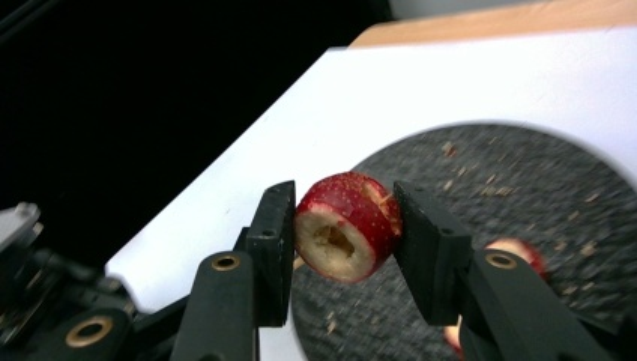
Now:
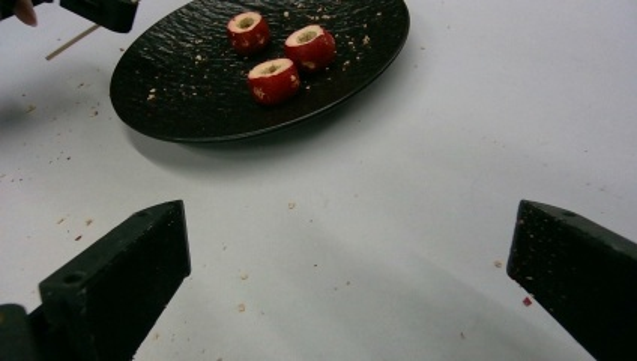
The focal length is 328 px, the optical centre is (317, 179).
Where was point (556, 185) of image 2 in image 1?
out of view
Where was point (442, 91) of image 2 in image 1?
out of view
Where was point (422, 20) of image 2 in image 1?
out of view
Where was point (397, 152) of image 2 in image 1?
out of view
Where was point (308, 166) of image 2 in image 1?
out of view
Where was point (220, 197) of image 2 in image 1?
out of view
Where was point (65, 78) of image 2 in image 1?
hidden
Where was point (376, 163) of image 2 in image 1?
out of view
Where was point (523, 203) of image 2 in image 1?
on the gripper
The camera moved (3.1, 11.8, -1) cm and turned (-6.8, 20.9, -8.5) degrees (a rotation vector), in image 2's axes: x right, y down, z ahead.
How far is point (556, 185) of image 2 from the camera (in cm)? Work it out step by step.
Same point in image 1: out of view, so can't triangulate
Estimated depth ≈ 14.2 cm
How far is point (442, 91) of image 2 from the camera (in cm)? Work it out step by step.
Same point in image 1: out of view, so can't triangulate
Estimated depth ≈ 19.4 cm
